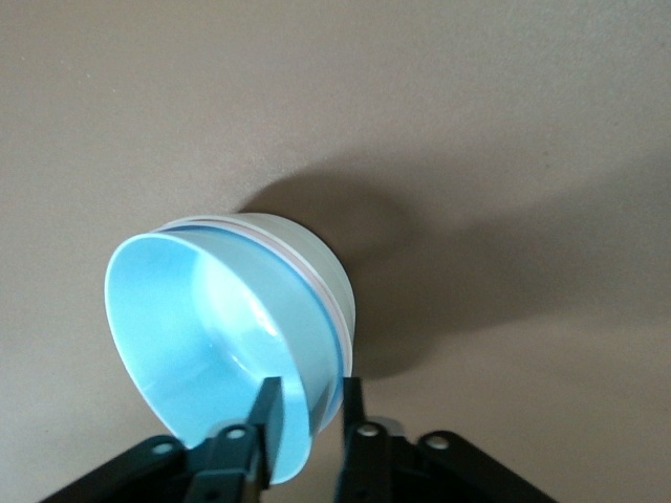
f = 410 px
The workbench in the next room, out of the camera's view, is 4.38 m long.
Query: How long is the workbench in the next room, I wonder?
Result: The workbench in the next room is 4.38 m long.
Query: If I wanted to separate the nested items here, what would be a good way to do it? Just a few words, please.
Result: Steady the outer one, pull gently
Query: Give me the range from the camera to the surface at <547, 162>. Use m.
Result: 0.160 metres.
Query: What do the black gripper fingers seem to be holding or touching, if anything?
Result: The fingers are on either side of the light blue cup's wall, seemingly about to grip it or already gripping it.
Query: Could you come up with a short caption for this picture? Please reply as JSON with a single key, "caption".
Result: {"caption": "Nested plastic cups on a plain beige surface, with a light blue one on the inside"}
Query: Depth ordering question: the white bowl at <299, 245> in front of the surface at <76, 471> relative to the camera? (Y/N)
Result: Y.
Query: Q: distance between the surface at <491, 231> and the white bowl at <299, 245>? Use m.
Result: 0.082 metres.
